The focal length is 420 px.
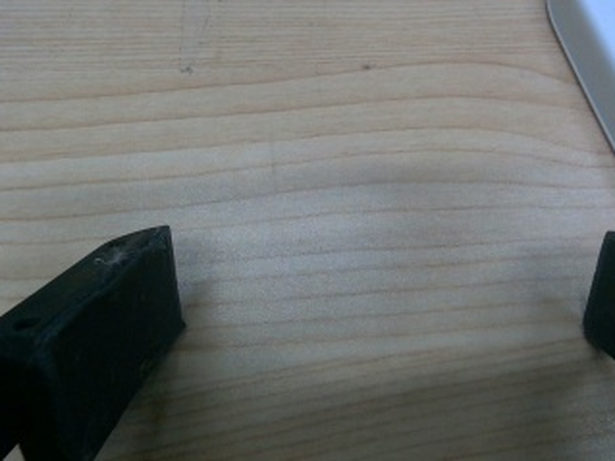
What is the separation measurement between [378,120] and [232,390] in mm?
80

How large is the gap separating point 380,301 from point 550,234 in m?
0.047

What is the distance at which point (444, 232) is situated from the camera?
4.06 inches

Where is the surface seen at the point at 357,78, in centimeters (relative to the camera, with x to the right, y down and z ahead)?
(1.5, -4.6, 12.5)

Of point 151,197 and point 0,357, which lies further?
point 151,197

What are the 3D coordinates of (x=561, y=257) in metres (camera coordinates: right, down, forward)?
(0.063, 0.007, 0.098)

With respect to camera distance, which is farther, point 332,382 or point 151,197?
point 151,197

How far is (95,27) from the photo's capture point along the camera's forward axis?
0.140 m

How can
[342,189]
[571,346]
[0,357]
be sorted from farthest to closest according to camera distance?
[342,189] → [571,346] → [0,357]

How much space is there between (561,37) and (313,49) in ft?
0.259

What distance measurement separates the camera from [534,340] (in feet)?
0.298

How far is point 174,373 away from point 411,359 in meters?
0.053

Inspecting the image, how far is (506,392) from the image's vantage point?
87 millimetres

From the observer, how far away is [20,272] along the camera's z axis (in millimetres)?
107

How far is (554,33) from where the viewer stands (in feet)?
0.420

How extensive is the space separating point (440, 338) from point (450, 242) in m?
0.024

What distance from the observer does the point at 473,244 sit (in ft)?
0.332

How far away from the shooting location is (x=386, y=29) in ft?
0.435

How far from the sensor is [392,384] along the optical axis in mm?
90

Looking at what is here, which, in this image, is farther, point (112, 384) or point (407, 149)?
point (407, 149)

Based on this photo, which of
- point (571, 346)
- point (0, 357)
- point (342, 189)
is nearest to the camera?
point (0, 357)

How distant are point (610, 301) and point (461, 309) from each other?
30mm

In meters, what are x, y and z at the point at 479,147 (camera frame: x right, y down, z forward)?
(0.048, -0.023, 0.112)
